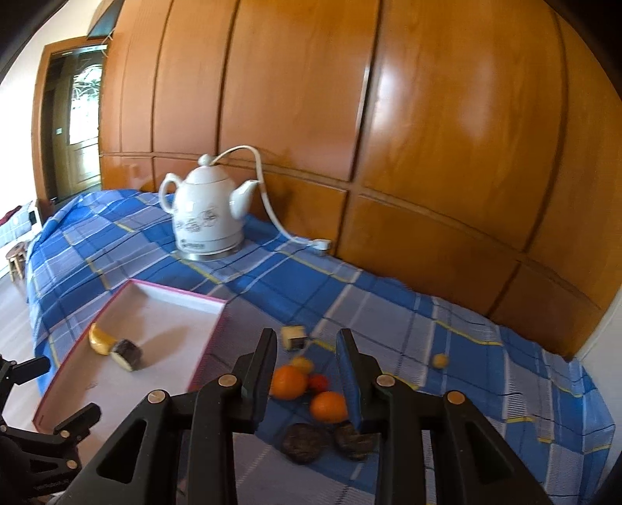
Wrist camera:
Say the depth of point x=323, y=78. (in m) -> Approximately 0.359 m.
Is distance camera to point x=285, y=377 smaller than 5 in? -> No.
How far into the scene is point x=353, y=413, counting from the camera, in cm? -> It's roughly 7.0 cm from the lens.
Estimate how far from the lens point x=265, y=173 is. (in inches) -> Close to 20.7 in.
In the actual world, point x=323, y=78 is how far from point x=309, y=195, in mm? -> It's about 264 mm.
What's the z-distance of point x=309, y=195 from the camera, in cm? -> 50.5 cm from the camera.
